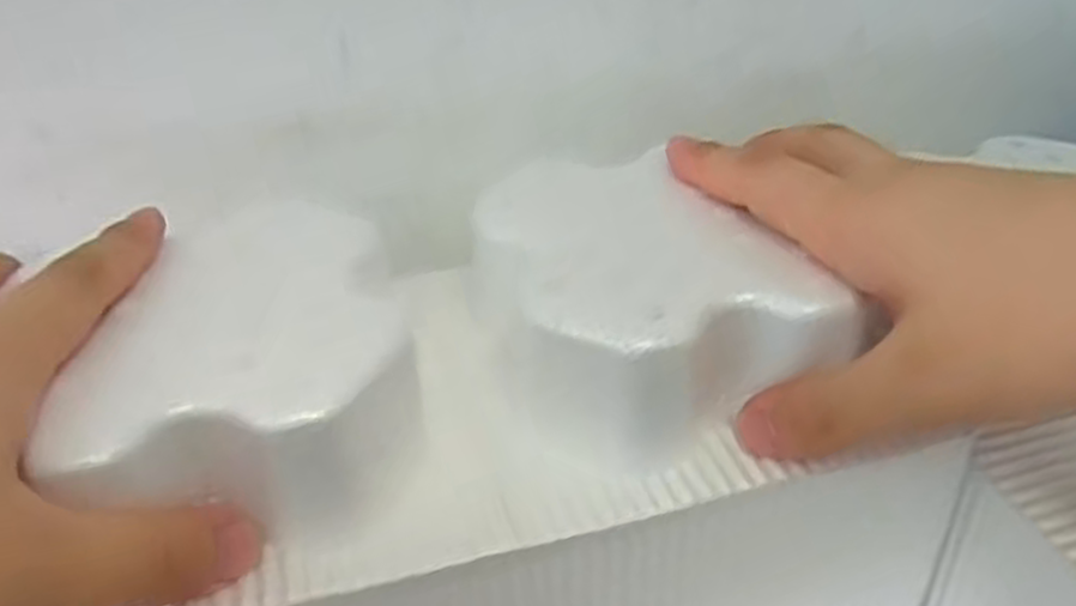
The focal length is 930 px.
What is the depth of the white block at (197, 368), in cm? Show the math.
Endpoints: (30, 430), (418, 430)
Actual span ≈ 11.5 cm
Span in pixels = 418 - 30 = 388 px
Distance = focal length · actual span / span in pixels = 930 · 11.5 / 388 = 27.6 cm
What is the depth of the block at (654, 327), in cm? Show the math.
Endpoints: (540, 440), (834, 277)
Actual span ≈ 11.1 cm
Span in pixels = √((834 - 540)² + (440 - 277)²) = 336 px
Distance = focal length · actual span / span in pixels = 930 · 11.1 / 336 = 30.7 cm
